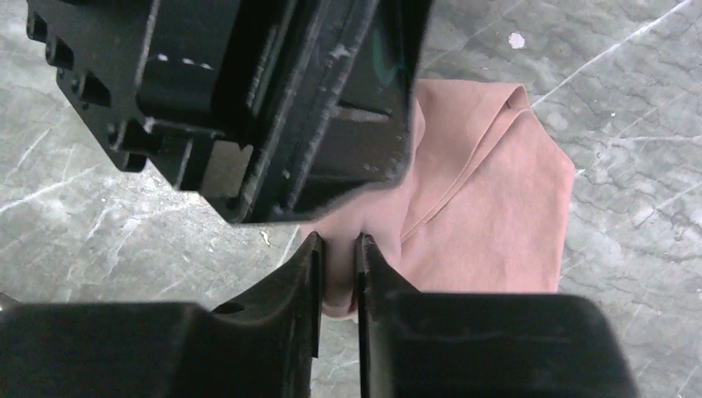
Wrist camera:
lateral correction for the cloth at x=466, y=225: Right
